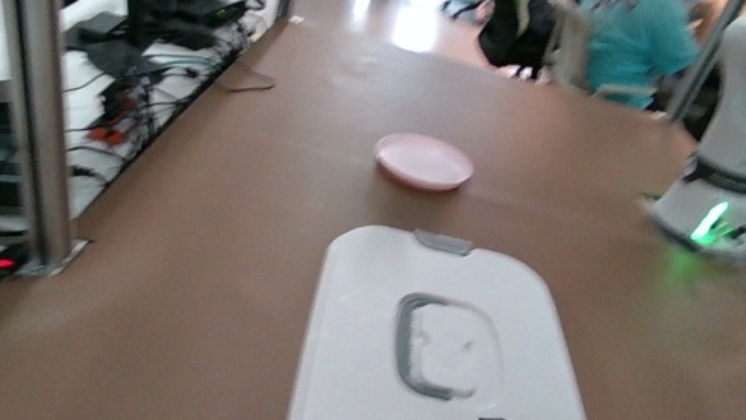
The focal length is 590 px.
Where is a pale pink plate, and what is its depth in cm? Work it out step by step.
Position in the image: (426, 164)
Opposite edges: (375, 146), (468, 177)
Span in the image = sqrt((468 - 375)^2 + (177 - 146)^2) = 98 px
Physical span ≈ 18.0 cm
Distance = focal length * physical span / span in the image = 590 * 18.0 / 98 = 108.4 cm
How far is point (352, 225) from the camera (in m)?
0.911
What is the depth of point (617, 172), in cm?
129.7
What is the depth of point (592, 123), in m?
1.531
